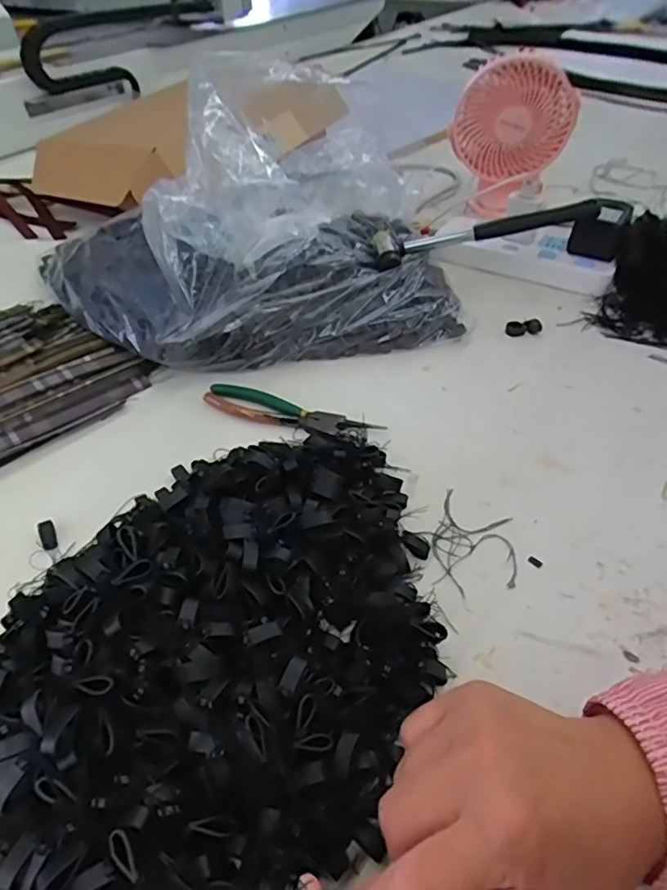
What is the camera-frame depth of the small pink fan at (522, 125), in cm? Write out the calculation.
Edge pixels: (575, 89), (471, 210)
Actual size parallel to the image plane ≈ 19.9 cm
Size in the image = √((575 − 471)² + (210 − 89)²) = 160 px
Focal length ≈ 580 px
Depth = focal length × actual size ÷ size in the image = 580 × 19.9 ÷ 160 = 72.1 cm
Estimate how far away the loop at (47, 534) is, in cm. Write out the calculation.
Edge pixels: (43, 521), (52, 550)
Actual size parallel to the image plane ≈ 2.3 cm
Size in the image = √((52 − 43)² + (550 − 521)²) = 30 px
Depth = focal length × actual size ÷ size in the image = 580 × 2.3 ÷ 30 = 44.5 cm
